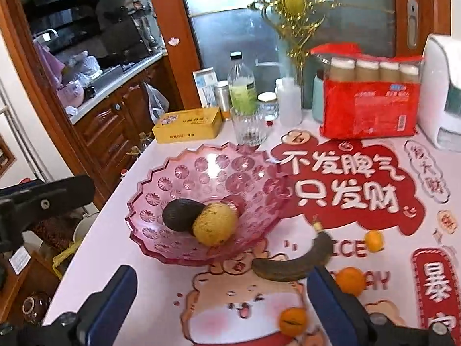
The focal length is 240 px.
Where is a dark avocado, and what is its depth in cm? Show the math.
Position in the image: (179, 214)
Opposite edges: (172, 230), (189, 198)
Span in the image = sqrt((189 - 172)^2 + (230 - 198)^2) = 36 px
Real span: about 6.0 cm
Distance from the camera = focal length * real span / span in the image = 240 * 6.0 / 36 = 40.0 cm
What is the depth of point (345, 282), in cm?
28.1
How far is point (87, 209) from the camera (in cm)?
139.8
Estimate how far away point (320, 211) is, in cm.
40.8
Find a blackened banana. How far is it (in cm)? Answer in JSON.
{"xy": [290, 270], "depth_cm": 31.8}
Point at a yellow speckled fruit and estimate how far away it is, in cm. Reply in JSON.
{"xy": [215, 224], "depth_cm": 35.6}
